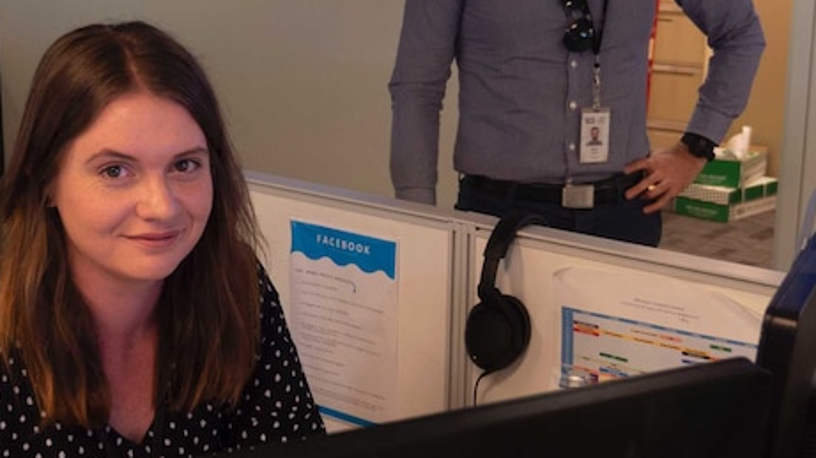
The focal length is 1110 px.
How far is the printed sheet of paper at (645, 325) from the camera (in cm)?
125.1
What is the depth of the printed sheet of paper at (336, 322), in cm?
148.8
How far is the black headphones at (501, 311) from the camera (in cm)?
132.8
